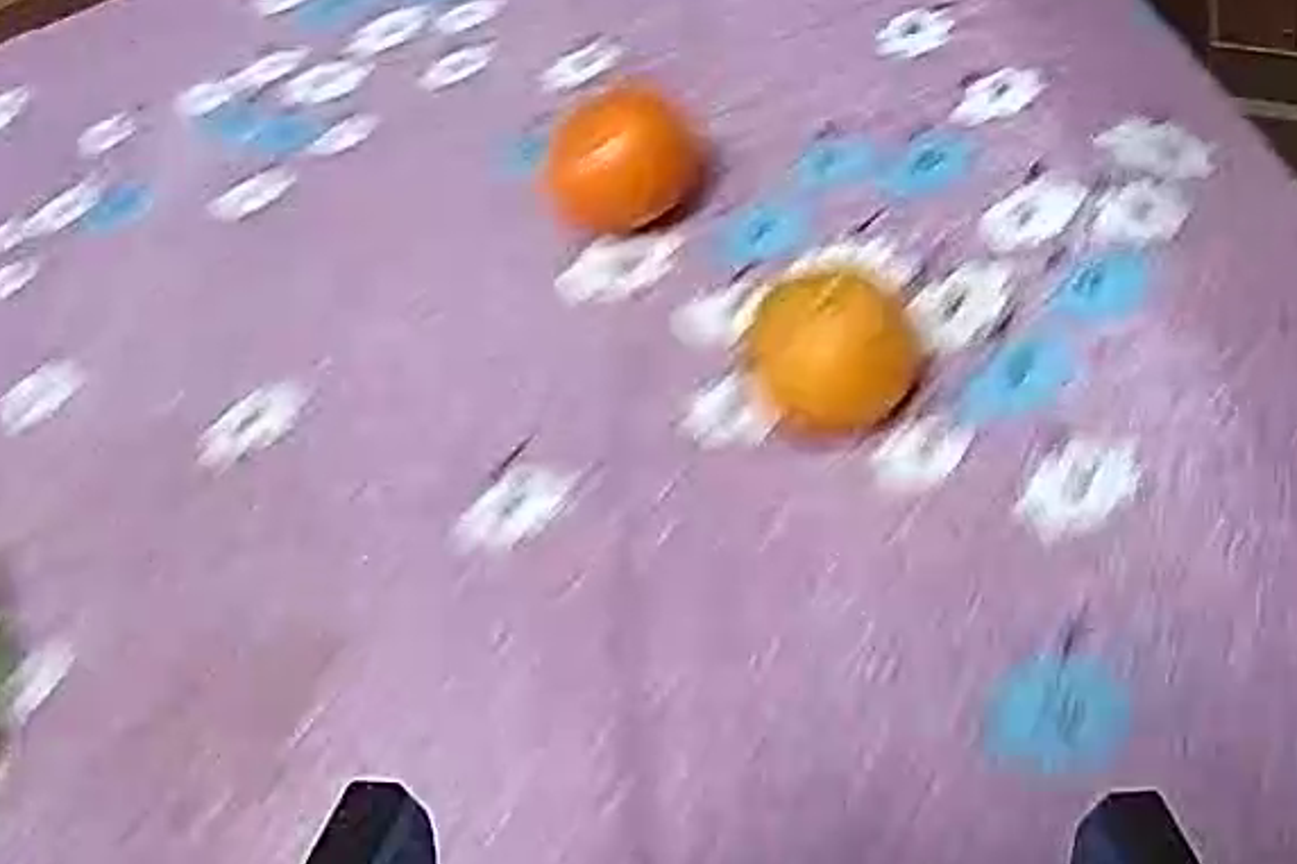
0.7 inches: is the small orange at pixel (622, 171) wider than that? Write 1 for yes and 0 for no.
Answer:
1
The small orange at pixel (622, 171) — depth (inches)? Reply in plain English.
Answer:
The small orange at pixel (622, 171) sits about 12.5 inches away.
